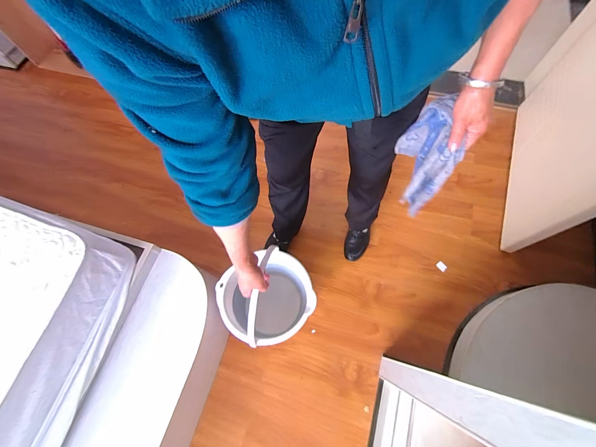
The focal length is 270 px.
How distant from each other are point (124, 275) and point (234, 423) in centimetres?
59.6

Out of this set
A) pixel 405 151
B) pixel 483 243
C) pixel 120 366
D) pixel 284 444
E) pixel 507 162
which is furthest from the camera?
pixel 507 162

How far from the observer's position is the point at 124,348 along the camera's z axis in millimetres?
759

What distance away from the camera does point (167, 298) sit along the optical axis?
81.7 cm

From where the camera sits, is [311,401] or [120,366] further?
[311,401]

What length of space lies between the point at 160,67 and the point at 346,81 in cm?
14.0

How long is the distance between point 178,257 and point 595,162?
1.284 m

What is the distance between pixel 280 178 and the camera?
0.681 meters

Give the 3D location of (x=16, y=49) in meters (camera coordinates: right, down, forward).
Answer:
(-1.795, -1.107, 1.704)

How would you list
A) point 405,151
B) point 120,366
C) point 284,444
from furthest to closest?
point 284,444
point 120,366
point 405,151

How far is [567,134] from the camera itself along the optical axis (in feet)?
3.021

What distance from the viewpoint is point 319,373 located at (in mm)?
941

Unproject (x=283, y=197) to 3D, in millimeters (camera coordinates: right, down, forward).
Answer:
(-46, -82, 835)

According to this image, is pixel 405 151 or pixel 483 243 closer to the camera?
pixel 405 151

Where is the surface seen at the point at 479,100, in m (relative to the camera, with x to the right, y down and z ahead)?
(0.280, -0.190, 0.413)

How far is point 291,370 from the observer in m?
0.942

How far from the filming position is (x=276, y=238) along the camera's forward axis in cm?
107.5

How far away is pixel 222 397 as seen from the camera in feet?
3.005

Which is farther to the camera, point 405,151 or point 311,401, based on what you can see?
point 311,401

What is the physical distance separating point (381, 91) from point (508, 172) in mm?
1290

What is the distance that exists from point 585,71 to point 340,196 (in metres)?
0.942

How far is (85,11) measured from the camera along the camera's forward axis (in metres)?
0.152

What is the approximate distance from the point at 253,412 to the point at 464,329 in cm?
77.7
